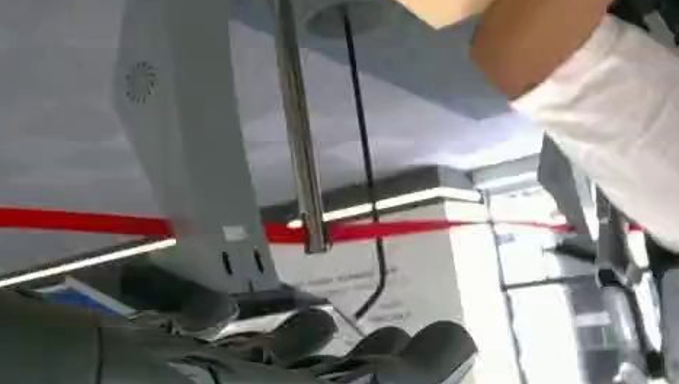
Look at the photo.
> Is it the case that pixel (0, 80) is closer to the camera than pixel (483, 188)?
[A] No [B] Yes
[B] Yes
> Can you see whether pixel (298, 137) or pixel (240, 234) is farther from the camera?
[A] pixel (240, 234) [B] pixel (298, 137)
[B] pixel (298, 137)
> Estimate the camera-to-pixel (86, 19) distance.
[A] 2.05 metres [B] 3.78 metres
[A] 2.05 metres
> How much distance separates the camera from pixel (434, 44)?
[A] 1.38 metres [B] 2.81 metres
[B] 2.81 metres
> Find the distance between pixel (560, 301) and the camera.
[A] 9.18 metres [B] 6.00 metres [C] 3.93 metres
[B] 6.00 metres
